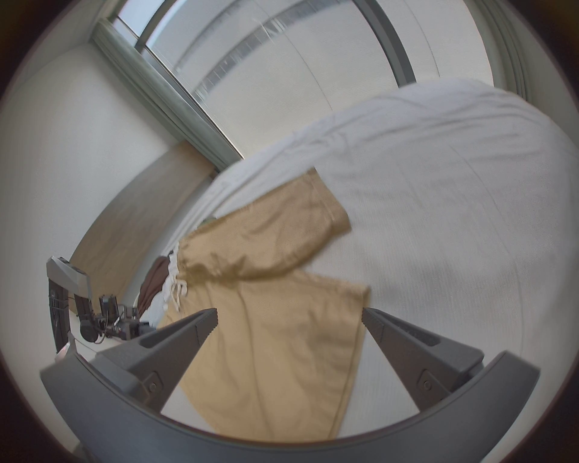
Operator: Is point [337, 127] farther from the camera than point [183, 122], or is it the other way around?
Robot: Point [183, 122] is the more distant one.
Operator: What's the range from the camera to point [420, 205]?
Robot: Estimated at 16.4 centimeters.
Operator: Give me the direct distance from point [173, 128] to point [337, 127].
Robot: approx 138.0 centimeters
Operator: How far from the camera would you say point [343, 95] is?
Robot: 80.2 centimeters from the camera.
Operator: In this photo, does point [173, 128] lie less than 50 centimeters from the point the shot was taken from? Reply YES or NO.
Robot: NO
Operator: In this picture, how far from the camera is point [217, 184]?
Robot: The camera is 108.2 centimeters from point [217, 184].
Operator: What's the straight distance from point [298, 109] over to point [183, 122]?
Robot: I get 91.6 centimeters.
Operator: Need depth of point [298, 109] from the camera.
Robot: 94.8 centimeters, roughly.
